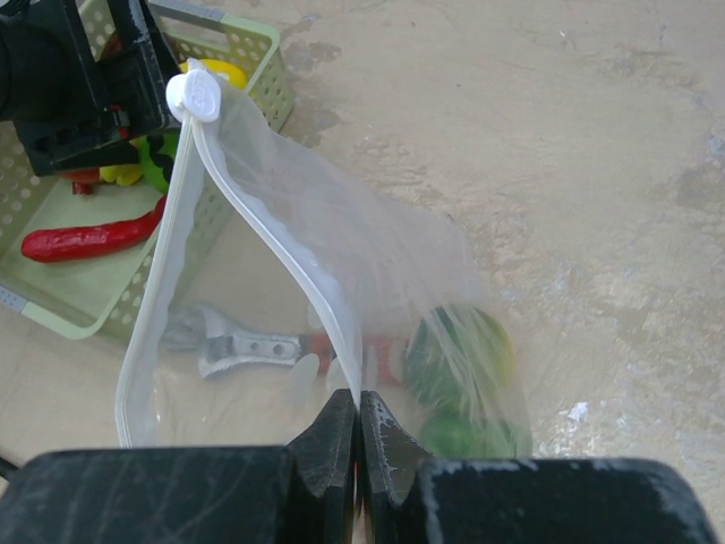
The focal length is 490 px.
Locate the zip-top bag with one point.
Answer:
[386,260]

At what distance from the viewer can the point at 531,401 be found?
36.2 centimetres

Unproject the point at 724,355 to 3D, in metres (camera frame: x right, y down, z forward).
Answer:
(0.265, 0.061, 0.354)

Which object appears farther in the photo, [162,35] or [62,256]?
[62,256]

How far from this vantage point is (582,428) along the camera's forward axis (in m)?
0.35

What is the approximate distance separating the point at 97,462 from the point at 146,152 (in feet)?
1.36

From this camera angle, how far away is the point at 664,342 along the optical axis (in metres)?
0.36

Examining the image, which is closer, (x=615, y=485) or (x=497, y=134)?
(x=615, y=485)

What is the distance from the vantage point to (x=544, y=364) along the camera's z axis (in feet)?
1.22

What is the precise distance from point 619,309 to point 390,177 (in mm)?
219

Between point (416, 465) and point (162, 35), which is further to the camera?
point (162, 35)

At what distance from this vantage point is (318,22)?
52.4cm

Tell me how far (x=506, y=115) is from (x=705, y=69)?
0.592 feet

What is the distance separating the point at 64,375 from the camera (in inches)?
16.71

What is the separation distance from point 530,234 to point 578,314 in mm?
76

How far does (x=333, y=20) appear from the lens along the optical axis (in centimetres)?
52.1

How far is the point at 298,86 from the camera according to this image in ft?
1.63

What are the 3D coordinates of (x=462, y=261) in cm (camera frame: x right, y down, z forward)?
(8.2, -0.9, 40.4)
